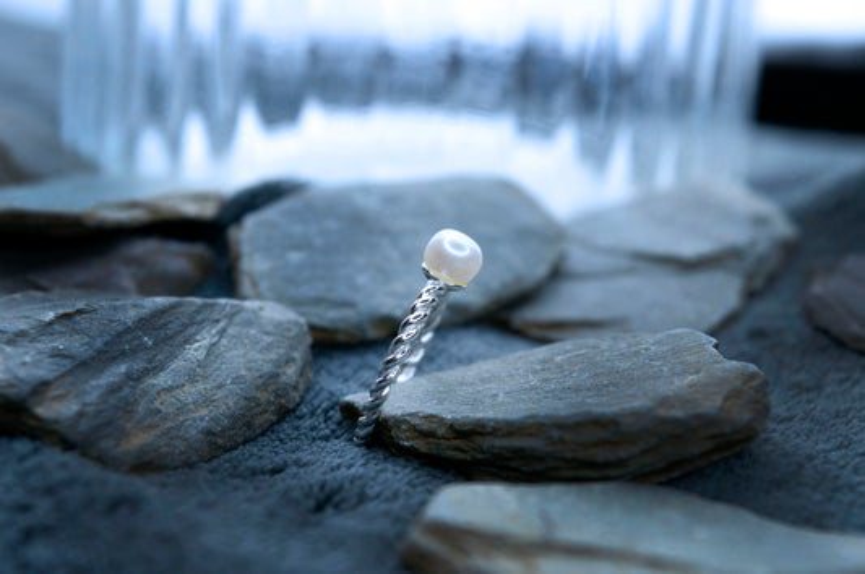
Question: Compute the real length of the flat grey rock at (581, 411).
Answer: 4.7 cm

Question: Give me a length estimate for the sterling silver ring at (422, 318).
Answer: 2.8 cm

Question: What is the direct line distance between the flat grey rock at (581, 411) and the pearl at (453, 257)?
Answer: 2.4 cm

